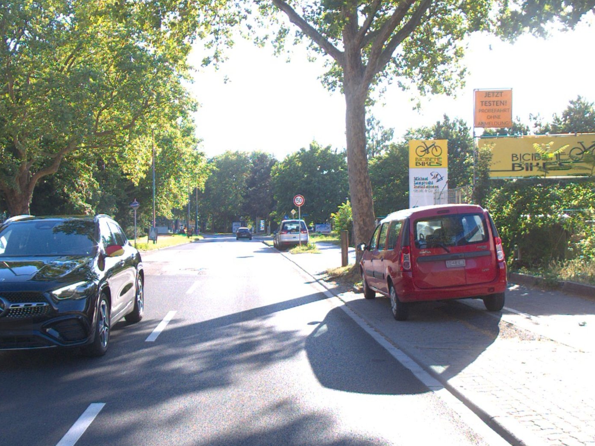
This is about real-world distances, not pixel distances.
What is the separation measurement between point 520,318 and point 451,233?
1.80 m

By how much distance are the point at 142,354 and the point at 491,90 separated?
14259 mm

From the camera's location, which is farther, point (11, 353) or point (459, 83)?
point (459, 83)

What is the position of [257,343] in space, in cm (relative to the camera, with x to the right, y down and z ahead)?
(-50, 142, 855)

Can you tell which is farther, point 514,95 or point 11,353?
point 514,95

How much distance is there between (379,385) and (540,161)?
14.1 metres

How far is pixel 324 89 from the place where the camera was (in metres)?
23.5

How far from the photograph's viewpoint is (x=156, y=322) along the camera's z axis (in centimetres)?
1023

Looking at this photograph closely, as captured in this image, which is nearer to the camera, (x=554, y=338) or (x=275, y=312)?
(x=554, y=338)

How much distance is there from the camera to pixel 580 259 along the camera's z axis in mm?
17113

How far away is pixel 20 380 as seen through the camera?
6616 millimetres

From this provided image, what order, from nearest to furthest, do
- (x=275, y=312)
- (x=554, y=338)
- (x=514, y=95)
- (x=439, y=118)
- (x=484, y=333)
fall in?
1. (x=554, y=338)
2. (x=484, y=333)
3. (x=275, y=312)
4. (x=514, y=95)
5. (x=439, y=118)

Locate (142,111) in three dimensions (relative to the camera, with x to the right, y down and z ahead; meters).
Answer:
(-9.58, -6.55, 42.20)

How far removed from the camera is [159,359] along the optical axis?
7.48 meters

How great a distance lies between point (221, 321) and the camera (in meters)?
10.5

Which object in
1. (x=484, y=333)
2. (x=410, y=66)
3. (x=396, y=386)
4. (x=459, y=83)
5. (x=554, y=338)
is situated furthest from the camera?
(x=459, y=83)

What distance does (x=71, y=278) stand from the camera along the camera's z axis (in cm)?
759

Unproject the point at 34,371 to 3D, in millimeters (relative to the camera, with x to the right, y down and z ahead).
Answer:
(-2691, 1448, 6939)

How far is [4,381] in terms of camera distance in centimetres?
670

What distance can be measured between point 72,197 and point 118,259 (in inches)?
1829

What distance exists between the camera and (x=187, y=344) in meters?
8.35

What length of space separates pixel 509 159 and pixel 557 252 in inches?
108

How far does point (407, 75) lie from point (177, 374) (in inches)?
705
